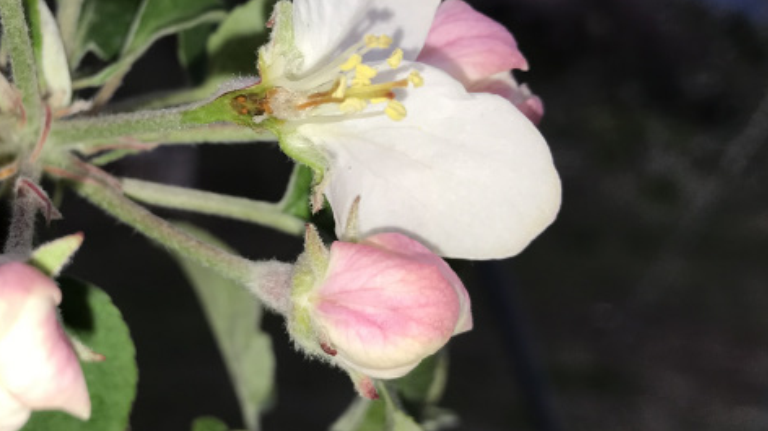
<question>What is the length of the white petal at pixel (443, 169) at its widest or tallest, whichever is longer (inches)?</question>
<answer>about 1.0 inches</answer>
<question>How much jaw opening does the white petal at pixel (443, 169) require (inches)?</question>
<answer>about 0.6 inches</answer>
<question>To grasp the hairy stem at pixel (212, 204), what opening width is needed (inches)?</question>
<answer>about 0.1 inches</answer>
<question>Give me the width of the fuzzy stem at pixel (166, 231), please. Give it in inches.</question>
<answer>about 0.1 inches</answer>
